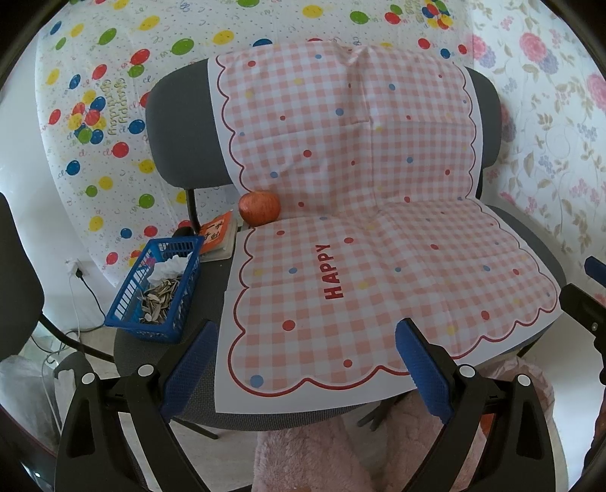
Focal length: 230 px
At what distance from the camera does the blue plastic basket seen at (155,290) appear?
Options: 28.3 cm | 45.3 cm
28.3 cm
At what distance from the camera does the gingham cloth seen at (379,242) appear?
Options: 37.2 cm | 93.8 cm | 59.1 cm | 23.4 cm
37.2 cm
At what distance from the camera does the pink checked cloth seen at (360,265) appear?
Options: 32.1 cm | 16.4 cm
32.1 cm
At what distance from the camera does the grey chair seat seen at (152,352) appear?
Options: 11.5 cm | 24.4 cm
24.4 cm
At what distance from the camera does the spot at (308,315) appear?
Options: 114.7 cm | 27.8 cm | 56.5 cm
27.8 cm
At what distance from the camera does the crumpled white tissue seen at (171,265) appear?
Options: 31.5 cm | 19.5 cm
31.5 cm
